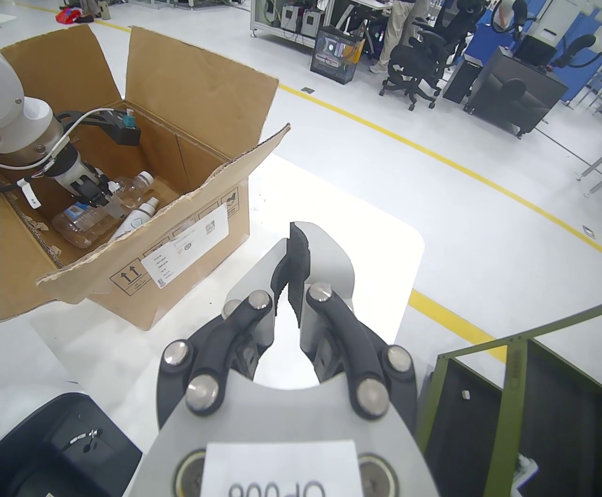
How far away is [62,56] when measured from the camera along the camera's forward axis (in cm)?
29.0

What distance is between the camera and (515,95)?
2.198 metres

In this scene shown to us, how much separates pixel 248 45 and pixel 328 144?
216.1 cm

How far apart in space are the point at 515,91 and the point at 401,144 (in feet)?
5.586

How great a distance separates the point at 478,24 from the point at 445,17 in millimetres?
947

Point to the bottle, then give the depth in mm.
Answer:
(75, 227), 354 mm

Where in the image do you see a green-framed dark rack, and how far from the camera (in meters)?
(518, 401), 0.482 meters

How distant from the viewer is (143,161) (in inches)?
18.41

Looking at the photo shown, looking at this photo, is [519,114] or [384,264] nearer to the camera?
[384,264]

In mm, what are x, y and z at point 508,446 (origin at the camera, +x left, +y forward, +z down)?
(-486, 432, 453)

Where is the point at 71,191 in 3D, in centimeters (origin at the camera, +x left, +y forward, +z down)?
(32.1, 31.6, -7.5)

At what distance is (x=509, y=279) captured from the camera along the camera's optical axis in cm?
127.5

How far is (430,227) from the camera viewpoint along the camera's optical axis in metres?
1.419

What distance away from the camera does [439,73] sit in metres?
2.161

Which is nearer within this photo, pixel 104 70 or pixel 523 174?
pixel 104 70

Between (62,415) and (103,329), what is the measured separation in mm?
455

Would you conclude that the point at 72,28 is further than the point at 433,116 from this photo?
No

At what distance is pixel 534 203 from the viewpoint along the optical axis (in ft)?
5.748

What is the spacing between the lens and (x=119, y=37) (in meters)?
2.506
